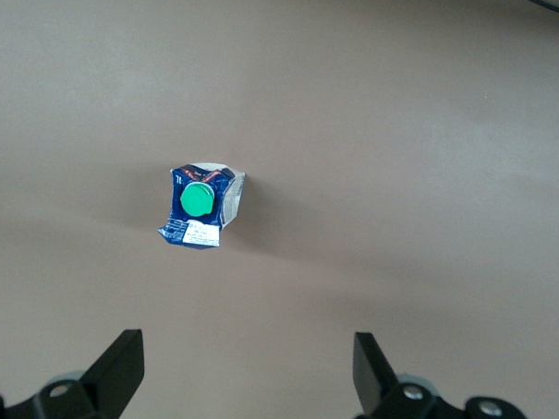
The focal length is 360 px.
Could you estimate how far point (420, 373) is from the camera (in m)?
0.613

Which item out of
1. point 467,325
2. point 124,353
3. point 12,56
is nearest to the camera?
point 124,353

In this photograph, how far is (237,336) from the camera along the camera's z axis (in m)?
0.592

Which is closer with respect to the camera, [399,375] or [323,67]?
[323,67]

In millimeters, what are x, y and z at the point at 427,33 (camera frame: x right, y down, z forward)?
(216, -258, 523)

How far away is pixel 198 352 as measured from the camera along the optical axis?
0.595 m

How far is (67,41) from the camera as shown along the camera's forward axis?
1.668 ft

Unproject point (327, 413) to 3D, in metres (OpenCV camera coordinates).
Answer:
(0.084, 0.358, 0.621)

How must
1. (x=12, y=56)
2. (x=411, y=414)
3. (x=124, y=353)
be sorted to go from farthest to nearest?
(x=12, y=56) → (x=124, y=353) → (x=411, y=414)

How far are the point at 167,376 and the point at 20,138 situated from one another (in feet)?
1.455

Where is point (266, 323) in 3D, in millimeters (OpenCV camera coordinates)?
(-22, 189, 590)

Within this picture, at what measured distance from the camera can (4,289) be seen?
1.857 feet

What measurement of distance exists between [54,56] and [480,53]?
0.625 m

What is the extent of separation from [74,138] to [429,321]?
0.636 meters

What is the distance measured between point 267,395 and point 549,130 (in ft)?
2.052

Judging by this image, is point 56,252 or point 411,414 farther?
point 56,252

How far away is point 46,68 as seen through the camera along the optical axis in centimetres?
51.4

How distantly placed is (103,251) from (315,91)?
1.350ft

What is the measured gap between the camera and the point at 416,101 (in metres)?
0.538

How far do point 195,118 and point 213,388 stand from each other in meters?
0.448

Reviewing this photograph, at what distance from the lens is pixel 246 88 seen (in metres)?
0.527

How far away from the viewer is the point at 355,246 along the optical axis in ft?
1.878

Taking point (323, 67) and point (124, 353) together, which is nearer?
point (124, 353)
